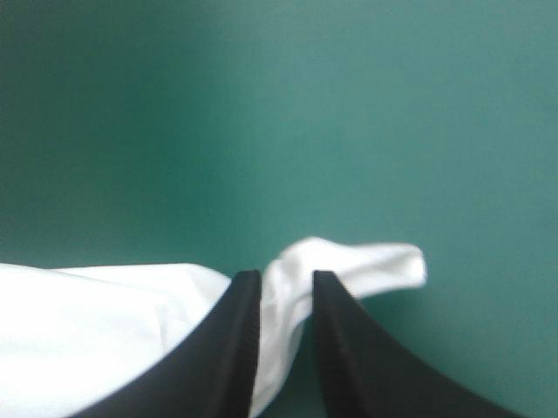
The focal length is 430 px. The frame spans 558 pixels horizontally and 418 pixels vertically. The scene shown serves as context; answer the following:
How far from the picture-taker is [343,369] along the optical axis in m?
0.07

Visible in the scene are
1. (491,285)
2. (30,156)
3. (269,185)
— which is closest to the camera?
(491,285)

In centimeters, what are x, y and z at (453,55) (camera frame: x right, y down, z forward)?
(9.7, -7.4, 24.0)

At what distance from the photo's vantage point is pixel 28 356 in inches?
9.19

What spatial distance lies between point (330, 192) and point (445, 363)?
0.10 m

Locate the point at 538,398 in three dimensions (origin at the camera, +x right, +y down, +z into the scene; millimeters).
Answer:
(106, 85, 175)

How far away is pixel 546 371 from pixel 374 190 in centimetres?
10.6

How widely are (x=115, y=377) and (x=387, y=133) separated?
189 millimetres

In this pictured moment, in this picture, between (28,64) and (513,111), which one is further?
(28,64)

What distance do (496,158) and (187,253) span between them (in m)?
0.17

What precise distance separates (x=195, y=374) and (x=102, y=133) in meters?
0.25

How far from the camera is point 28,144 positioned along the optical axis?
301 mm

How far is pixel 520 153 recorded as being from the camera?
21.2 cm

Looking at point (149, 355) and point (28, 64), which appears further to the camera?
point (28, 64)

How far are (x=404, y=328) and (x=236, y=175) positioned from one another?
4.71 inches

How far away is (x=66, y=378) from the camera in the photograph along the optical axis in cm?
22.4

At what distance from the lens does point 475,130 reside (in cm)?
22.2

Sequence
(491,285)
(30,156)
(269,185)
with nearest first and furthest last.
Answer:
(491,285) < (269,185) < (30,156)

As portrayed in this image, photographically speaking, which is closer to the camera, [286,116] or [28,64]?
[286,116]

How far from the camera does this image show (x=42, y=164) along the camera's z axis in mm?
291

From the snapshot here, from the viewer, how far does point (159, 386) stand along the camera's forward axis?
2.66 inches

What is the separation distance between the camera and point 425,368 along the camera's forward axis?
74 mm

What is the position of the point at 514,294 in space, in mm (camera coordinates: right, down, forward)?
(104, 47, 191)
